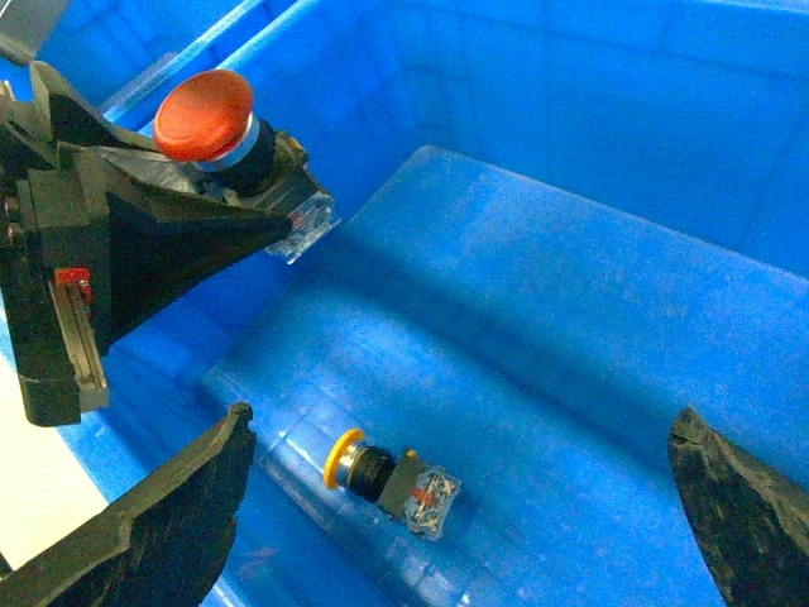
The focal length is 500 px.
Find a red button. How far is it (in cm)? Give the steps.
Pixel: (200, 120)
Opposite edges: (158, 146), (251, 87)
Span in the image = sqrt((251 - 158)^2 + (146 - 87)^2) = 110 px
Physical span ≈ 3.8 cm
Distance = focal length * physical span / span in the image = 500 * 3.8 / 110 = 17.3 cm
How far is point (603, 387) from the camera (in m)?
0.312
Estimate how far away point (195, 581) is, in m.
0.081
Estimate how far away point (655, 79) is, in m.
0.268
